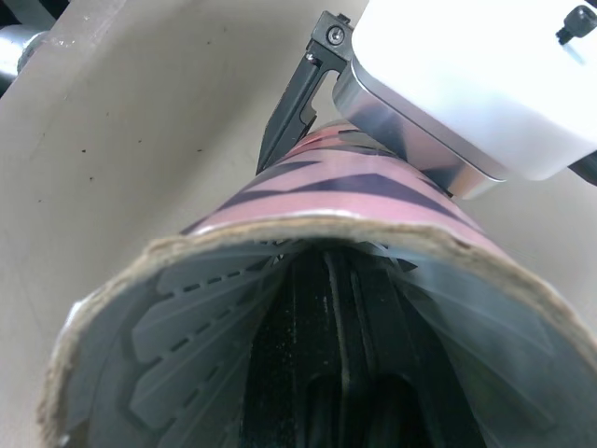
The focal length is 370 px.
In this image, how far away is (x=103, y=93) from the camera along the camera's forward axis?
190 mm

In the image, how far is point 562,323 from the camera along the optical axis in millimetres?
46

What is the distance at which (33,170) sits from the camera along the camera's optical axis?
177 millimetres

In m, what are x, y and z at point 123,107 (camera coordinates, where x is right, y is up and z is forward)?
(-0.091, 0.061, 0.189)

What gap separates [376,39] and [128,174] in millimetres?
153

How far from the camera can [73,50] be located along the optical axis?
19.4 centimetres

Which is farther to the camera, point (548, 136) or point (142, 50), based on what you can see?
point (142, 50)

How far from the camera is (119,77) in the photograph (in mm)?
193

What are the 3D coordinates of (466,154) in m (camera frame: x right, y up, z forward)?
(0.032, 0.013, 0.070)

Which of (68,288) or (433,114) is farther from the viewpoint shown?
(68,288)

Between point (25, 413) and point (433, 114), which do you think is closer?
point (433, 114)

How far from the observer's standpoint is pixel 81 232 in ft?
0.567

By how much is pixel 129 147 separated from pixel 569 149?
182 millimetres

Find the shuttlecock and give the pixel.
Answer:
(195, 326)

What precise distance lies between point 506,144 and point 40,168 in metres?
0.199

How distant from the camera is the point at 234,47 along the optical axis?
20.4 centimetres

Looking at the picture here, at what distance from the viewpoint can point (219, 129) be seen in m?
0.192

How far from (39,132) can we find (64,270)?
0.236 feet
